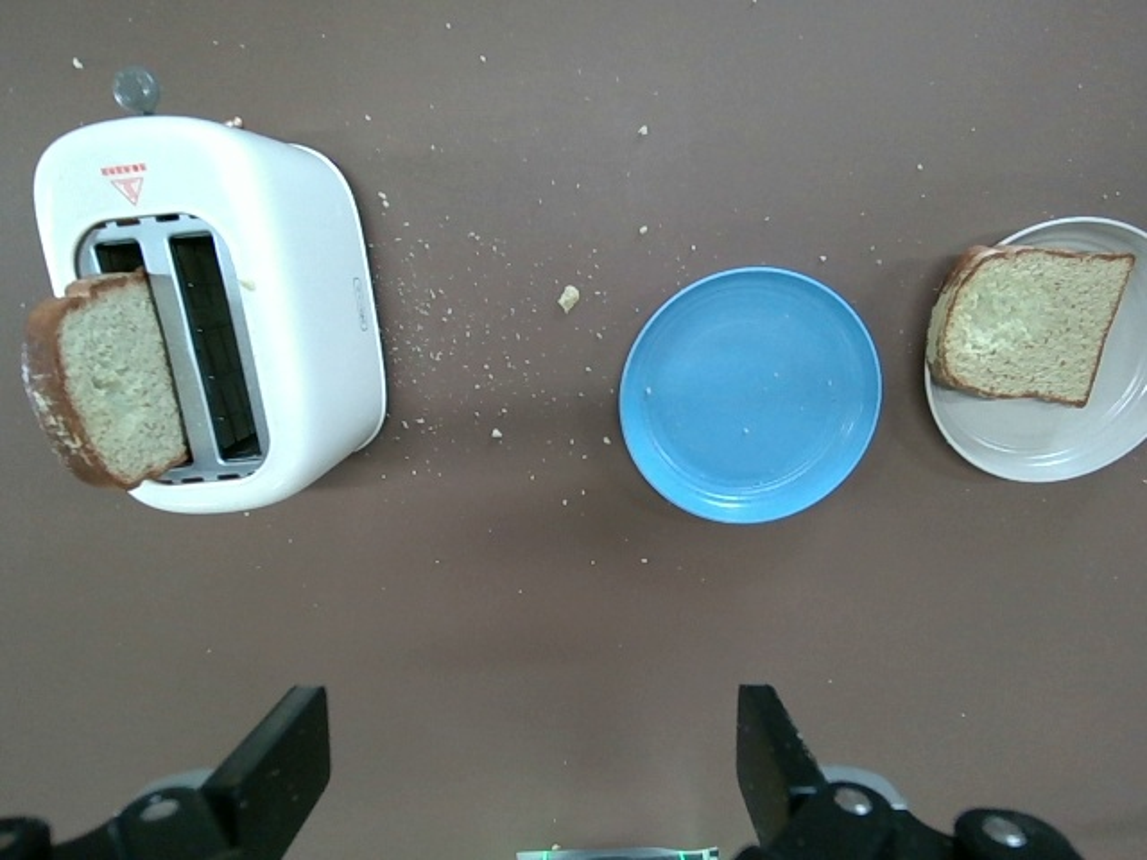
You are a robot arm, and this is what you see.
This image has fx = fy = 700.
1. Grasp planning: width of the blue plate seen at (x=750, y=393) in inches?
7.8 in
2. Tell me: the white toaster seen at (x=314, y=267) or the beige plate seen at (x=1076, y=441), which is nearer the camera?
the white toaster
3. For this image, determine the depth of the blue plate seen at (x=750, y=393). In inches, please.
21.3 in
